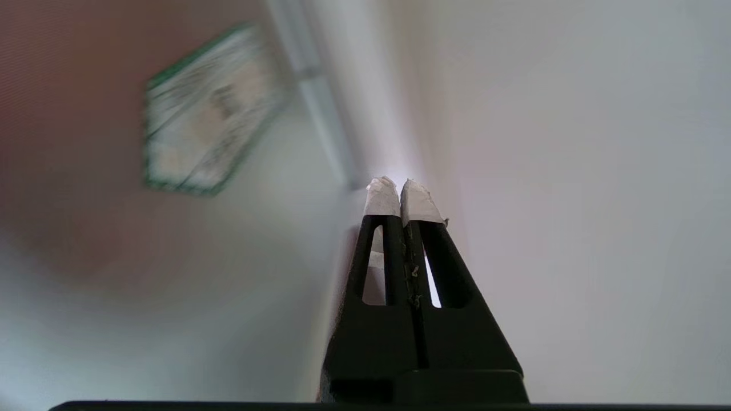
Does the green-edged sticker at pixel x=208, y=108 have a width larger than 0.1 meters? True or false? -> True
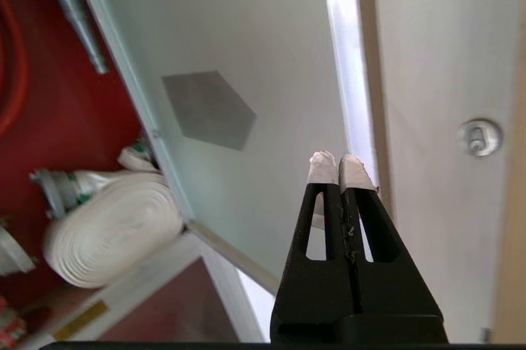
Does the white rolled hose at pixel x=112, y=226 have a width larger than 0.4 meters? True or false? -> False
